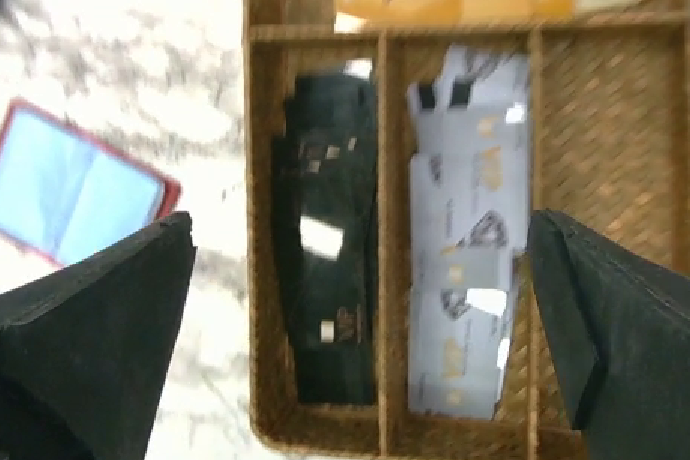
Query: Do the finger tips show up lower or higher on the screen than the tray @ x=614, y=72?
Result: lower
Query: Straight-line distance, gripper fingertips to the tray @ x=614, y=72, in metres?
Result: 0.270 m
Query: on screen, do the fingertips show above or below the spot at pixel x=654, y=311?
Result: above
